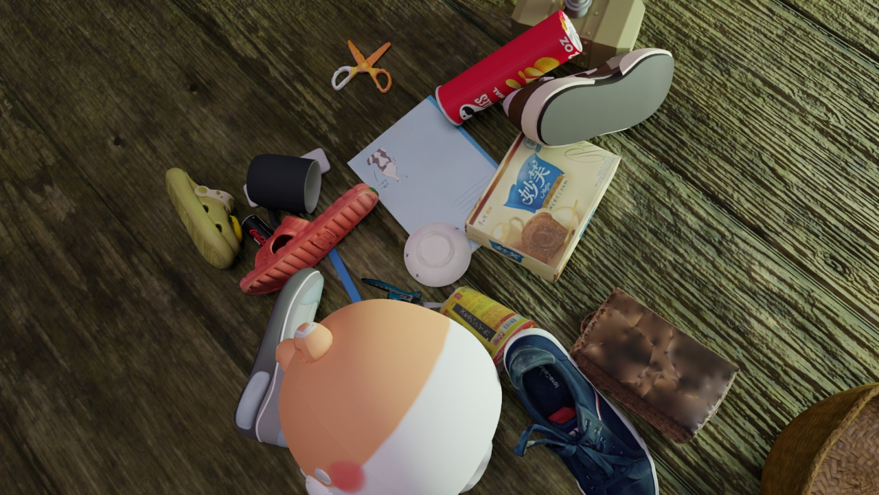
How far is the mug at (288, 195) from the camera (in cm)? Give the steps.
Edge pixels: (244, 190), (320, 190)
True span across the line of sight ~ 11.9 cm
Apparent span = 320 - 244 = 76 px
Focal length ~ 630 px
Distance = focal length * true span / apparent span = 630 * 11.9 / 76 = 98.6 cm
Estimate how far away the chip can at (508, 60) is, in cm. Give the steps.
Edge pixels: (439, 108), (574, 27)
True span across the line of sight ~ 23.8 cm
Apparent span = sqrt((574 - 439)**2 + (108 - 27)**2) = 157 px
Distance = focal length * true span / apparent span = 630 * 23.8 / 157 = 95.5 cm
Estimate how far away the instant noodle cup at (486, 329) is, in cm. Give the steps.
Edge pixels: (439, 310), (535, 326)
True span across the line of sight ~ 13.7 cm
Apparent span = sqrt((535 - 439)**2 + (326 - 310)**2) = 97 px
Distance = focal length * true span / apparent span = 630 * 13.7 / 97 = 89.0 cm
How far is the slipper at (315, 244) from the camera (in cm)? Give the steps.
Edge pixels: (247, 294), (358, 183)
True span across the line of sight ~ 23.7 cm
Apparent span = sqrt((358 - 247)**2 + (294 - 183)**2) = 157 px
Distance = focal length * true span / apparent span = 630 * 23.7 / 157 = 95.1 cm
